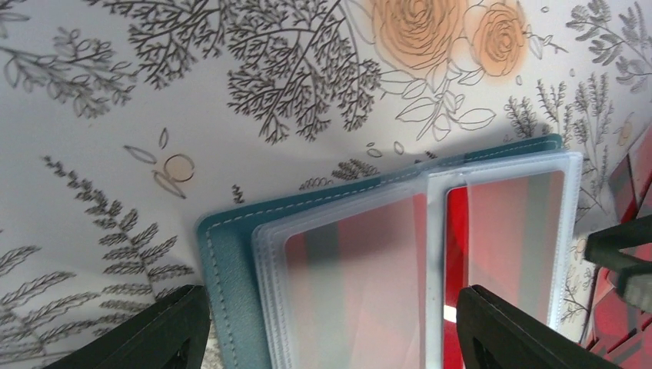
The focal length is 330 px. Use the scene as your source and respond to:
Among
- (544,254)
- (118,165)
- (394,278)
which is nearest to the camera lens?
(118,165)

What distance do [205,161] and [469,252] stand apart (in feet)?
0.33

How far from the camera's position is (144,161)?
0.08m

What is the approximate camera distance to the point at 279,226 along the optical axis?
90 millimetres

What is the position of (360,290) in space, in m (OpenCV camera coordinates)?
(0.011, 0.034, 0.107)

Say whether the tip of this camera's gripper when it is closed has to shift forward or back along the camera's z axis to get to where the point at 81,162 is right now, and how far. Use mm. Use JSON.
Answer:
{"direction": "back", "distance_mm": 17}

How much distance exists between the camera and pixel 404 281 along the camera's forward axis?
0.12 m

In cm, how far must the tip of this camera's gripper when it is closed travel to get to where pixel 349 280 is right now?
1.1

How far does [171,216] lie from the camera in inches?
3.51

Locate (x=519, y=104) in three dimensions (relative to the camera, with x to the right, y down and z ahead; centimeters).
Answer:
(8.2, -3.4, 14.1)

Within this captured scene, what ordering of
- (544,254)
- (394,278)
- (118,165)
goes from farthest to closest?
1. (544,254)
2. (394,278)
3. (118,165)

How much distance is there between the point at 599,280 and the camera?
0.694 feet

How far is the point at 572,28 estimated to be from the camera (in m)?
0.15

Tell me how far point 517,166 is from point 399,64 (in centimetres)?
5.9

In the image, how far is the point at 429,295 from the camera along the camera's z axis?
4.91 inches

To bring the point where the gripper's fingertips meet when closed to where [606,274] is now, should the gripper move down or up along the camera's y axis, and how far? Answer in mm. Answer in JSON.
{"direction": "down", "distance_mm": 25}

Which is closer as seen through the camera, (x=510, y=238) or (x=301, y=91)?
(x=301, y=91)

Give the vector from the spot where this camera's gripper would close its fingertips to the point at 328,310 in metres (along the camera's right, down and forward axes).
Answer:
(-0.001, 0.005, 0.008)

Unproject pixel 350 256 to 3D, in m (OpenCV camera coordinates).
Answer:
(0.007, 0.022, 0.102)

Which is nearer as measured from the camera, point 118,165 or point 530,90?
point 118,165

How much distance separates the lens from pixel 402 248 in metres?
0.11

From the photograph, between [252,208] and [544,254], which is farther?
[544,254]

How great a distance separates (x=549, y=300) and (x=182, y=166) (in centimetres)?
15.9

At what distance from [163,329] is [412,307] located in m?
0.09

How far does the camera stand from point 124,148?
0.266ft

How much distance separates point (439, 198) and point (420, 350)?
6.2 centimetres

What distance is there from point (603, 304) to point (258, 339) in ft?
0.77
